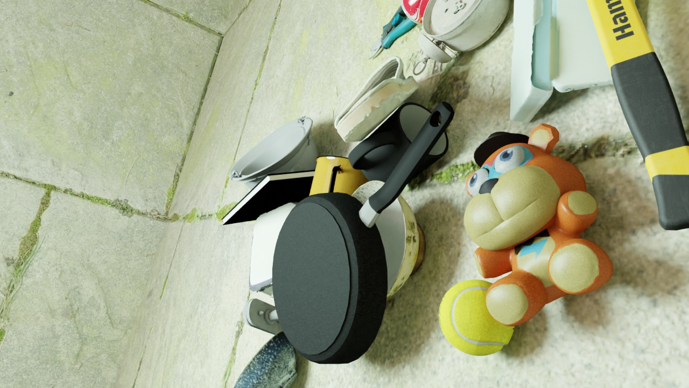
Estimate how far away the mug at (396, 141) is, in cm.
60.8
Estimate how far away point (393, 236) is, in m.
0.555
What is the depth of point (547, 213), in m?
0.363
